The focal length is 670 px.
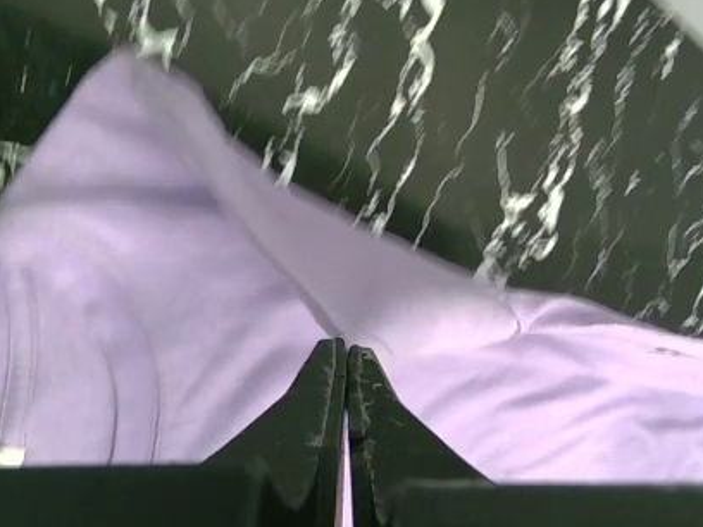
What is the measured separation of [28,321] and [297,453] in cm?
26.0

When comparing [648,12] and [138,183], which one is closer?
[138,183]

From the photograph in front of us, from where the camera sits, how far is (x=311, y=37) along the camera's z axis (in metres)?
0.359

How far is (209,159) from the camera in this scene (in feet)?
1.090

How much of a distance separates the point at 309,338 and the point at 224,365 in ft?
0.163

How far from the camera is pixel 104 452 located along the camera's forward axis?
32.5 cm

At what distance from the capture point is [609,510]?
3.2cm

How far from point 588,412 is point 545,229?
0.148 metres

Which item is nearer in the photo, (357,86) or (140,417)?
(140,417)

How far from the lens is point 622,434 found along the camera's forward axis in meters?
0.521

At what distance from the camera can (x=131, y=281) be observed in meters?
0.325

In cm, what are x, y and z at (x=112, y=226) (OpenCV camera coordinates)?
(-11.3, -1.7, 31.8)

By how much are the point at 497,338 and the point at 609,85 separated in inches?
7.89

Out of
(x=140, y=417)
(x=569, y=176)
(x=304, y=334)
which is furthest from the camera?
(x=569, y=176)

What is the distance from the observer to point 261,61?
0.346 metres

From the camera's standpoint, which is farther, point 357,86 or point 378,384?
point 357,86

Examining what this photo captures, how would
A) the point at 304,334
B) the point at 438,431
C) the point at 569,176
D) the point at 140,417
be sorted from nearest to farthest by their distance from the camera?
the point at 140,417
the point at 304,334
the point at 438,431
the point at 569,176

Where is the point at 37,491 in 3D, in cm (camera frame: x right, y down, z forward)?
(-1.6, 1.1, 3.3)

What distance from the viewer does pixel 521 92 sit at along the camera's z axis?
43.6 centimetres

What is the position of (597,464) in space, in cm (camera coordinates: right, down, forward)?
(18.9, 15.4, 51.0)

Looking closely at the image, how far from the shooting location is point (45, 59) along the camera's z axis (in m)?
0.297

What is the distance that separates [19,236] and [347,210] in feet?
0.549

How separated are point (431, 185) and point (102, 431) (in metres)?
0.228
